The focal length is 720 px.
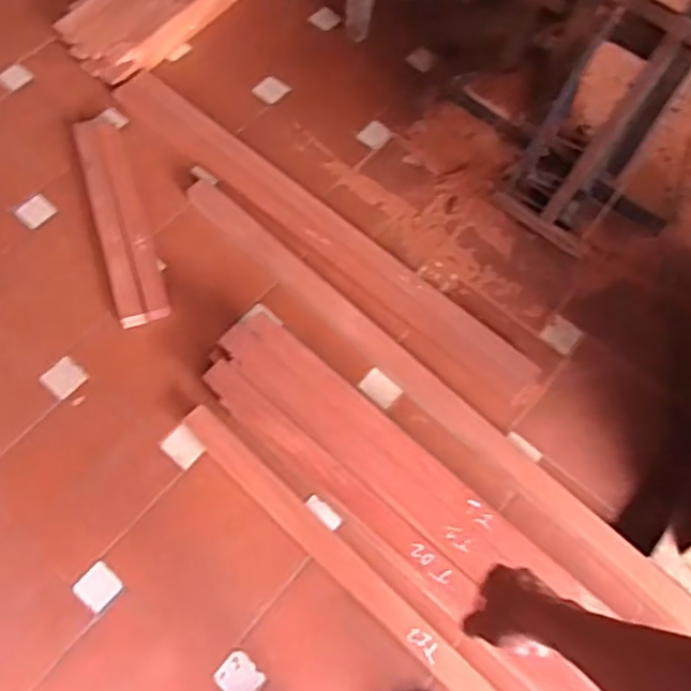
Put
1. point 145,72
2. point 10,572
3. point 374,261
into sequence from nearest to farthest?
point 10,572 → point 374,261 → point 145,72

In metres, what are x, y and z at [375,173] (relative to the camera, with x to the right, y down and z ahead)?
(0.071, -0.436, 1.777)

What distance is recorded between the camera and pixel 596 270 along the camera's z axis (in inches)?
66.55

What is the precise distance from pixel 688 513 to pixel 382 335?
0.679 metres

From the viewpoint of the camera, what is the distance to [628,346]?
165.4cm

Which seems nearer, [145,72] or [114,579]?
[114,579]

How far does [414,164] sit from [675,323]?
0.731 meters

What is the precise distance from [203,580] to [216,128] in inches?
42.68

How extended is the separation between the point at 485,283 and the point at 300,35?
0.880 m

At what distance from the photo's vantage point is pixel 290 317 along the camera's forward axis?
162.5 cm

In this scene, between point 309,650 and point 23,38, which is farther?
point 23,38

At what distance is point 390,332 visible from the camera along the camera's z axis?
5.247ft

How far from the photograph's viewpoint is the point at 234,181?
1.733 metres

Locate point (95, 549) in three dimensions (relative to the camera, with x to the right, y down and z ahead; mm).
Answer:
(-481, 384, 1385)

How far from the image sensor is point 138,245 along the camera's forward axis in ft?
5.277

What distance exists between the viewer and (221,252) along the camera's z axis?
1.646m

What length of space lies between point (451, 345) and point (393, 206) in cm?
38.8

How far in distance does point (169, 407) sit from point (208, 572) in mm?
335

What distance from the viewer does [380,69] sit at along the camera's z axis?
75.80 inches

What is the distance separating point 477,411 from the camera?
154.5 centimetres

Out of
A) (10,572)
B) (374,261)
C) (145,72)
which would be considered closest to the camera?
(10,572)

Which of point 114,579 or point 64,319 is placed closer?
point 114,579

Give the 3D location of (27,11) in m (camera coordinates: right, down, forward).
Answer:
(-0.886, -0.931, 1.883)
